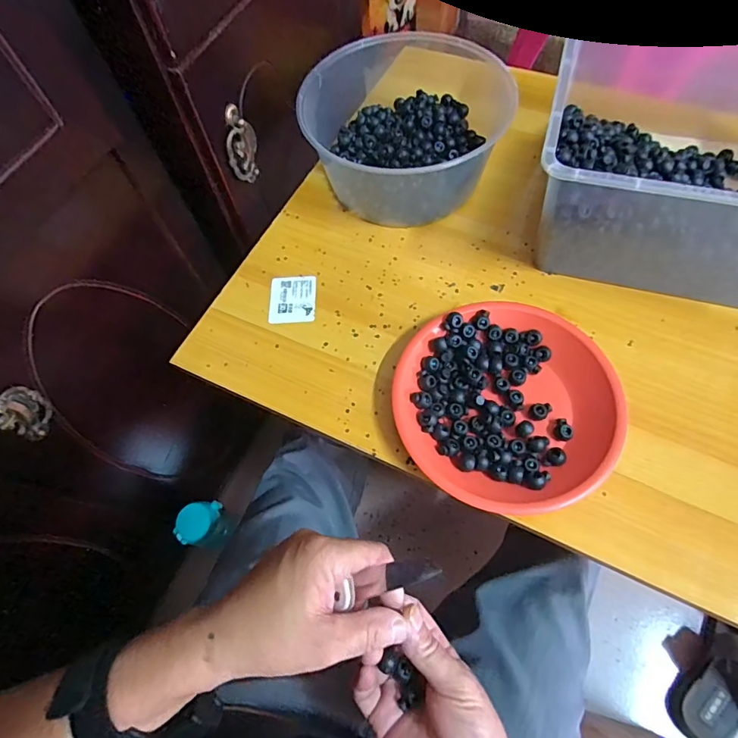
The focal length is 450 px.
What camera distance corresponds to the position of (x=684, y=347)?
44.0 cm

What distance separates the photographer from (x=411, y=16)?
1.245 meters

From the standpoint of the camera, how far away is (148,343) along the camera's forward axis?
1.837 ft

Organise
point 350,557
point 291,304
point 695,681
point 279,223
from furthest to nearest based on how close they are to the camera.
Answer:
point 695,681 → point 279,223 → point 291,304 → point 350,557

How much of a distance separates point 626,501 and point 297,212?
458 mm

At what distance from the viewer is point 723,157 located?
0.514 metres

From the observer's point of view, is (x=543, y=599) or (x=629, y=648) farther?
(x=629, y=648)

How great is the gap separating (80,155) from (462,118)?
0.407 metres

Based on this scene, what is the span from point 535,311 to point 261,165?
14.28 inches

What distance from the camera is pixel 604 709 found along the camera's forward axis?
0.714 m

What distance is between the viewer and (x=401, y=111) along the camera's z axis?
0.550 metres

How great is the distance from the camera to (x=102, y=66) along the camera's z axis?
0.375 meters

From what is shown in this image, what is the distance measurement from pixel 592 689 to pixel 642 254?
701mm

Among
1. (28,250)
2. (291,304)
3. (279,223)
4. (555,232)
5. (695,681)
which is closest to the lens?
(28,250)

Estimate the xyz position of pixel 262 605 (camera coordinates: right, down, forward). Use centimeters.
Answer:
(-6.6, 14.6, 28.1)

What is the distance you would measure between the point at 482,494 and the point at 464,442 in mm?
46

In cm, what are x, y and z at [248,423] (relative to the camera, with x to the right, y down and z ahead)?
(-23.1, 10.3, 86.7)

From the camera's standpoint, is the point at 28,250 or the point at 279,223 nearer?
the point at 28,250

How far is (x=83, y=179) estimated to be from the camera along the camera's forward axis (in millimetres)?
391

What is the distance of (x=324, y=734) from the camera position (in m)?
0.365

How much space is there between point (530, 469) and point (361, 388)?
169 millimetres

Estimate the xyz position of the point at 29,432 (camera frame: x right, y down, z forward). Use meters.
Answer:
(-0.329, 0.061, 0.439)
